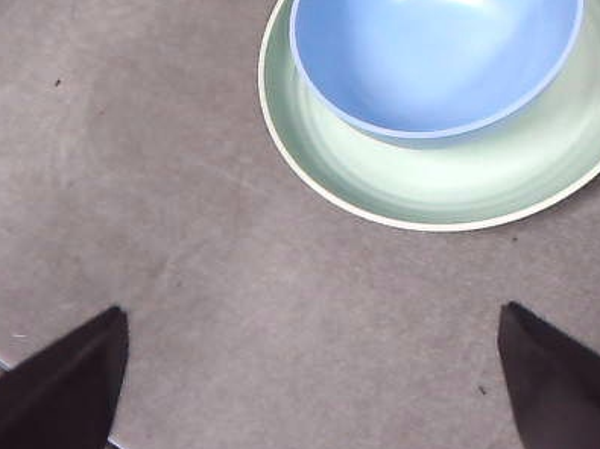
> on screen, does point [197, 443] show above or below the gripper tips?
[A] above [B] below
B
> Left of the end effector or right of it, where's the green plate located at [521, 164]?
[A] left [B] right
B
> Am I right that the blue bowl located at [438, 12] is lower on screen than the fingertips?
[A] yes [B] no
B
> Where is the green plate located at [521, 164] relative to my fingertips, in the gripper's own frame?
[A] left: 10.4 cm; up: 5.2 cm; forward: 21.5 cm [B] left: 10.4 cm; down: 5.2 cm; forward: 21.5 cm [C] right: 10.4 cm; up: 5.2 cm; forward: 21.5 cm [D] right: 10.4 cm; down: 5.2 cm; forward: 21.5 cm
D
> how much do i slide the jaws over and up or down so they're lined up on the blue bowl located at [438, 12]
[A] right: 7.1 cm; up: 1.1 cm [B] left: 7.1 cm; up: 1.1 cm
A
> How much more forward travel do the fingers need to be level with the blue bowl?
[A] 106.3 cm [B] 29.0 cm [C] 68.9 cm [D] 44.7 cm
B
